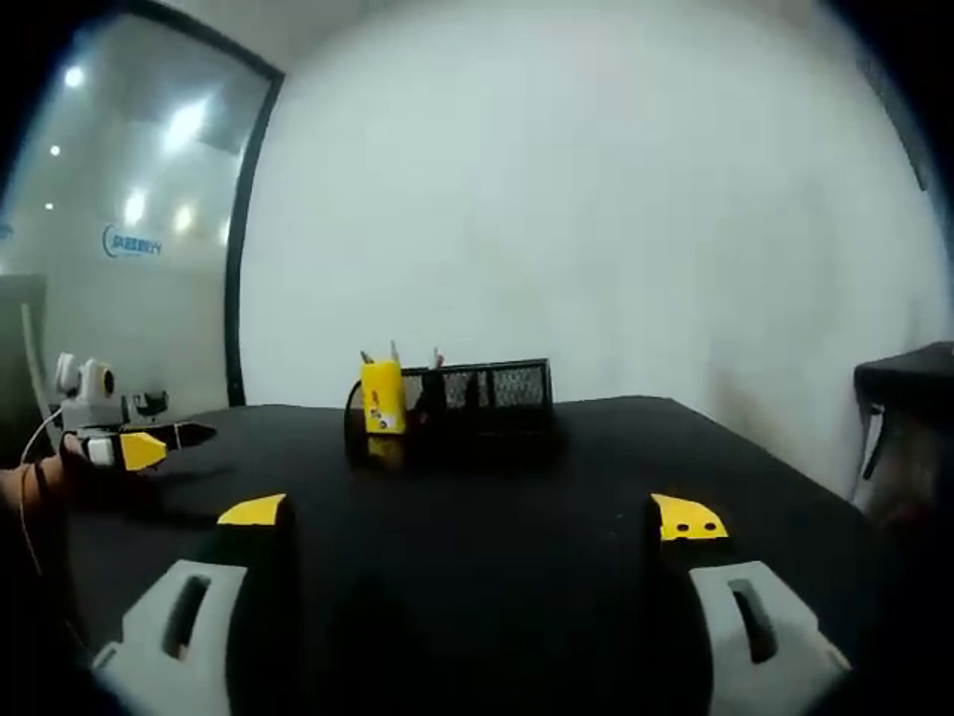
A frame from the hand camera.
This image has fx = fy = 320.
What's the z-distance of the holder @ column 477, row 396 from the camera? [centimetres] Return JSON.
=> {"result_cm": 38.3}
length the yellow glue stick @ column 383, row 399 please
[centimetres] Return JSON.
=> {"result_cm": 8.2}
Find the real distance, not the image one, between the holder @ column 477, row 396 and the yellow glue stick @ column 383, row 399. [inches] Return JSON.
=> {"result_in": 4.5}
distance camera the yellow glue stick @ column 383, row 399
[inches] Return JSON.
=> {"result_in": 13.4}
